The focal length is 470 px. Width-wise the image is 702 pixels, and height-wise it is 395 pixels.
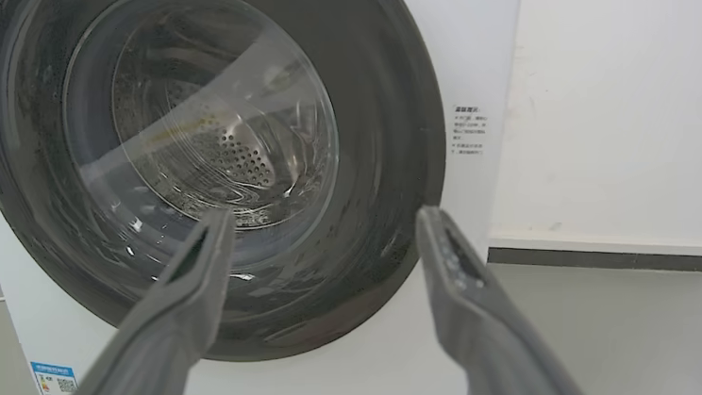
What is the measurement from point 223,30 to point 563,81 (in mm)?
796

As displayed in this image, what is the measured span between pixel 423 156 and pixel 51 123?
0.399 m

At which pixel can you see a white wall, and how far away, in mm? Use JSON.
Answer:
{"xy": [622, 50], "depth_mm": 973}

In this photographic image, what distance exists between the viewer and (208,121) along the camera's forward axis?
0.521 metres

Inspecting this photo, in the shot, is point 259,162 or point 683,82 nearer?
point 259,162

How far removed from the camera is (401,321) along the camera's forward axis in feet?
1.820

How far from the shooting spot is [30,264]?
57.5 cm

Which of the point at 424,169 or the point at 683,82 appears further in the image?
the point at 683,82

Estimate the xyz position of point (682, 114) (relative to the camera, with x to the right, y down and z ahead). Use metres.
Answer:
(0.693, -0.174, 1.011)

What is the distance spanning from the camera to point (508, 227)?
1150 mm

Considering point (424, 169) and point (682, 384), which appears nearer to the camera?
point (424, 169)

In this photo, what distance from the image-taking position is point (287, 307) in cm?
50.9

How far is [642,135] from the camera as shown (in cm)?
103.7

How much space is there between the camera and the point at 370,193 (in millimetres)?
452

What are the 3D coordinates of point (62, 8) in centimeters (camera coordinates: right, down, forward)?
(-28.1, -18.5, 43.2)

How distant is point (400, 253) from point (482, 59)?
0.193 m

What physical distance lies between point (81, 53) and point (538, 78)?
872 millimetres

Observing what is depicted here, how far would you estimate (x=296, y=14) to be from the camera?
1.325 ft
